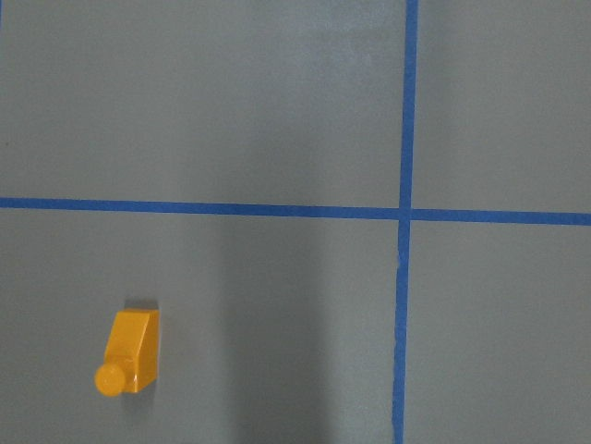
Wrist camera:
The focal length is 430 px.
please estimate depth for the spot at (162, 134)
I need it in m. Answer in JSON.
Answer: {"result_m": 0.393}
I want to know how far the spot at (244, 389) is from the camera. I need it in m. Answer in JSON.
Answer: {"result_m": 0.381}
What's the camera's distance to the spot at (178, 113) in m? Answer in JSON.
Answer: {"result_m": 0.392}
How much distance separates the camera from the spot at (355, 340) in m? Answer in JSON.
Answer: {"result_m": 0.369}
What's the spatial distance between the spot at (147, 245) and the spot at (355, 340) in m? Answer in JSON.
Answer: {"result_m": 0.207}
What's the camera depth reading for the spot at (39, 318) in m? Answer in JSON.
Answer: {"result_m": 0.406}
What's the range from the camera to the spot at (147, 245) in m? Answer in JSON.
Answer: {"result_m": 0.394}
